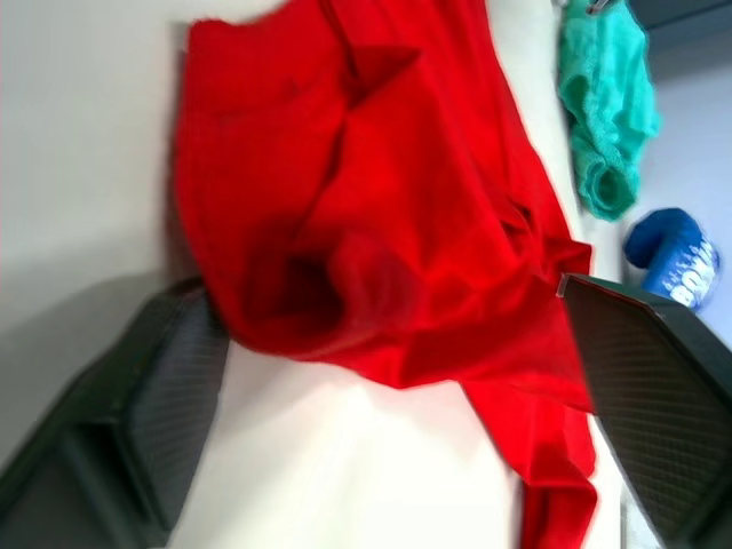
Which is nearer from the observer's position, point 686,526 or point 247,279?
point 686,526

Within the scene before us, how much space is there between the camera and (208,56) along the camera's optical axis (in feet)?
0.301

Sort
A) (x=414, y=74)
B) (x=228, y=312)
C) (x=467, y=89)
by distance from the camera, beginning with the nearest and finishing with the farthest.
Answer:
(x=228, y=312) < (x=414, y=74) < (x=467, y=89)

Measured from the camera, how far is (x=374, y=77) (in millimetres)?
132

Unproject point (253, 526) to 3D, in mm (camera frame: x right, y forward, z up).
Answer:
(-23, 91, -52)

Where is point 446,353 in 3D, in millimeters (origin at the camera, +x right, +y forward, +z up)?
(25, 139, -25)

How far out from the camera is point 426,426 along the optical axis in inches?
6.27

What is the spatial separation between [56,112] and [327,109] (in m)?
0.064

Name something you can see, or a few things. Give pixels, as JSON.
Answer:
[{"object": "shirt", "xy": [378, 229]}]

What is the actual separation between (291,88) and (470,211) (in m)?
0.068

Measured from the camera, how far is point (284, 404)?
104mm

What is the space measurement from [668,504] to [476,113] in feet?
0.594

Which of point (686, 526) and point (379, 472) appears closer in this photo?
point (686, 526)

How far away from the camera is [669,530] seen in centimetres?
6.6

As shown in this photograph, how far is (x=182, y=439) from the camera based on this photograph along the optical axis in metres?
0.068

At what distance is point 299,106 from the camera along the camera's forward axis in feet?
0.366

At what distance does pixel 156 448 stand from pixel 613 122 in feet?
1.535

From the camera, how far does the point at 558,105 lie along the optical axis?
0.377 meters
